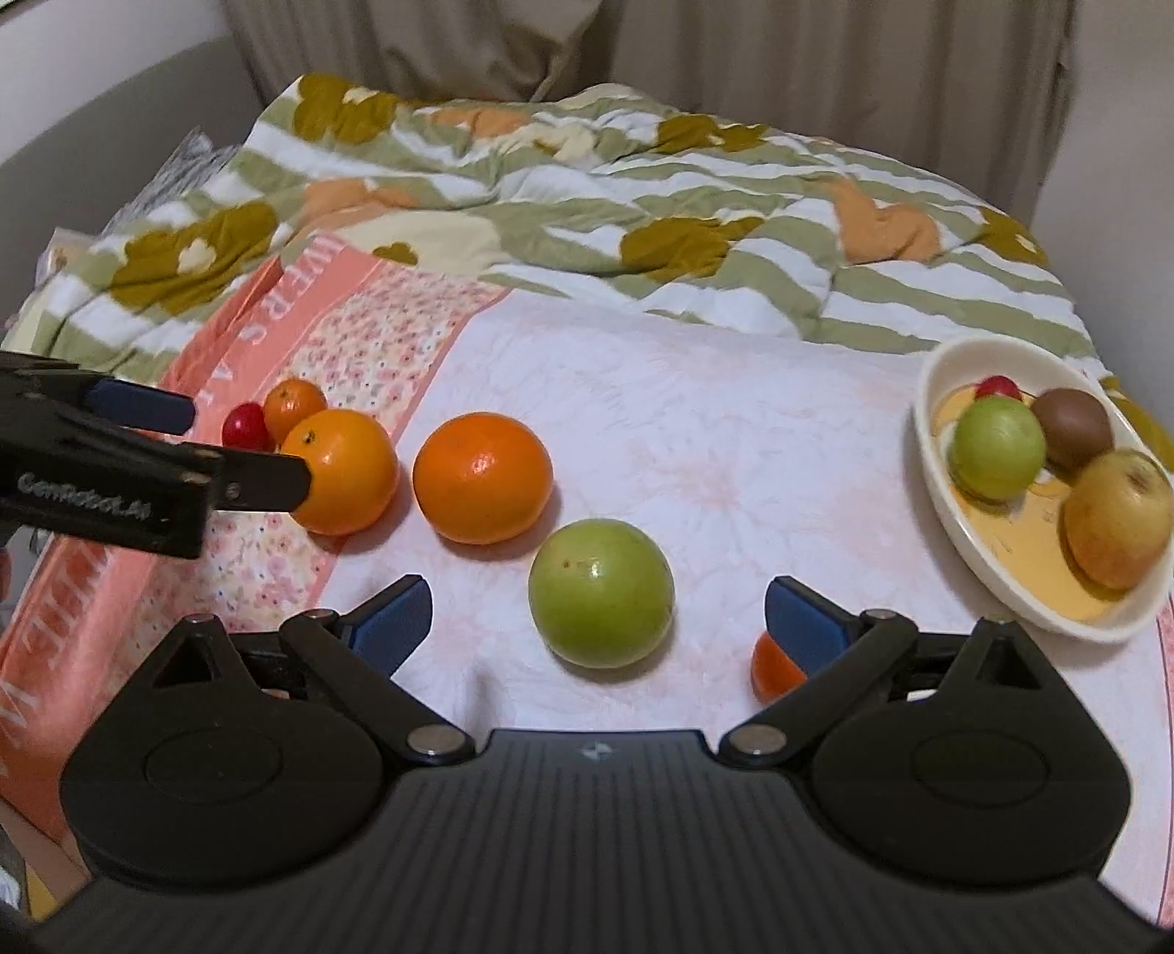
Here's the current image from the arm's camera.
Prompt: How wide is the green apple @ x=601, y=581 from the gripper's point of view in cm?
Response: 5.0 centimeters

Prompt: The small orange fruit @ x=483, y=475 — how wide is it in reality in cm?
Response: 5.8 centimeters

Prompt: Can you estimate how far the green apple @ x=601, y=581 is from the bowl @ x=955, y=365 in cm?
Response: 24.4 centimeters

